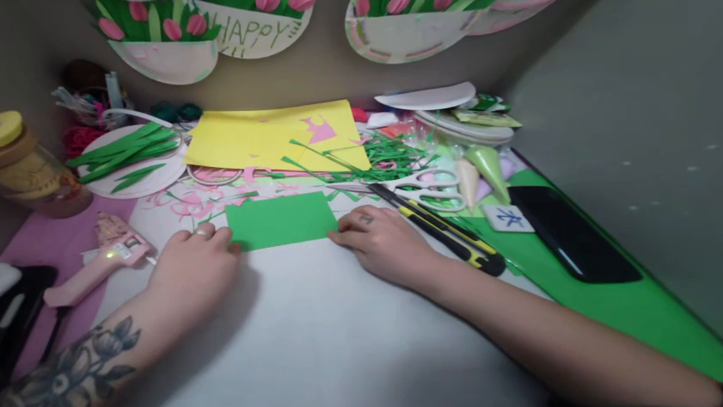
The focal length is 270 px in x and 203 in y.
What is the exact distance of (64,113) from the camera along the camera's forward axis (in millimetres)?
302

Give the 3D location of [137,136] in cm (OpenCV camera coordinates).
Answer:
(-35.3, -13.7, 33.8)

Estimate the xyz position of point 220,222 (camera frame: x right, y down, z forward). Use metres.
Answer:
(-0.187, 0.039, 0.341)

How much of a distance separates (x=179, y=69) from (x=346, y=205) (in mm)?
383

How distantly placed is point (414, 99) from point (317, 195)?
31.3 cm

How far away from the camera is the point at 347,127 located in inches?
19.45

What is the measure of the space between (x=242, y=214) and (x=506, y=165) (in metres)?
0.422

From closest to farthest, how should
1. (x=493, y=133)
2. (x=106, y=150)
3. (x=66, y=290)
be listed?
(x=66, y=290), (x=106, y=150), (x=493, y=133)

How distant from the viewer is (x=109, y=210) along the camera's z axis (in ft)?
0.981

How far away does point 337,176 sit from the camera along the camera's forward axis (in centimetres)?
44.3

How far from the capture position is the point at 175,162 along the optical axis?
0.352m

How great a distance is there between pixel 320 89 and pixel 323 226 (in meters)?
0.367

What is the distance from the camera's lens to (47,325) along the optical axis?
216mm

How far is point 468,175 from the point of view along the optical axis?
491mm

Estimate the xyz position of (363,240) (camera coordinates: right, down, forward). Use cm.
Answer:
(-0.2, 5.2, 32.4)

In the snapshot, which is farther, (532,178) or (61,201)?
(532,178)

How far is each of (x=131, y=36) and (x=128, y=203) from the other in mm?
326

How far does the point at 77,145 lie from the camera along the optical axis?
0.306 metres

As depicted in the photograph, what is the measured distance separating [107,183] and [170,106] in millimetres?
234

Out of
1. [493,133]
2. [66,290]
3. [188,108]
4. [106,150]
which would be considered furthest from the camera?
[493,133]

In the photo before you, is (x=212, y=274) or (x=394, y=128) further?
(x=394, y=128)

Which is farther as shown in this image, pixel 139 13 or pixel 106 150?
pixel 106 150

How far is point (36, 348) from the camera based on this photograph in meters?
0.209
